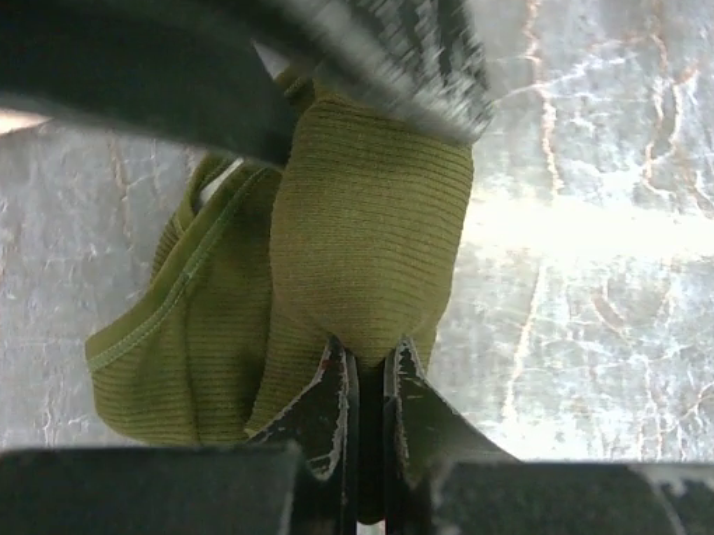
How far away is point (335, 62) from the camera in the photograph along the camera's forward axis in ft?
0.24

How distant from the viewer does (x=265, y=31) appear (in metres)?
0.07

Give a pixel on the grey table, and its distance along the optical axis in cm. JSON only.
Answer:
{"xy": [598, 111], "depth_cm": 16.8}

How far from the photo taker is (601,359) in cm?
16.4

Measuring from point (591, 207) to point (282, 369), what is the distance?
10.5 cm

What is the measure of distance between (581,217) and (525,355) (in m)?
0.05

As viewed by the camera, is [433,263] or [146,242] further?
[146,242]

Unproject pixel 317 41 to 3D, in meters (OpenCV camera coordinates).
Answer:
(-0.005, -0.028, 0.069)

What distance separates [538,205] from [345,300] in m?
0.08

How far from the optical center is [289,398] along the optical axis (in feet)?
0.48

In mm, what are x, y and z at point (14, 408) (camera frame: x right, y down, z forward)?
(-110, 45, 179)

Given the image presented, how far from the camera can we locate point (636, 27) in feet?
0.55

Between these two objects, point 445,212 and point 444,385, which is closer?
point 445,212

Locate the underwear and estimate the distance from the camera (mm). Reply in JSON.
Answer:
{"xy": [367, 216], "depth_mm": 127}

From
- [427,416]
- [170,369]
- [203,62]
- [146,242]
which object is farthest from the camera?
[146,242]

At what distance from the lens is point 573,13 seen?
17.0cm

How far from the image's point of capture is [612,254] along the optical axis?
0.542 feet

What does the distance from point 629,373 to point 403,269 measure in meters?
0.09

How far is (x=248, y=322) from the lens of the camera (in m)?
0.16
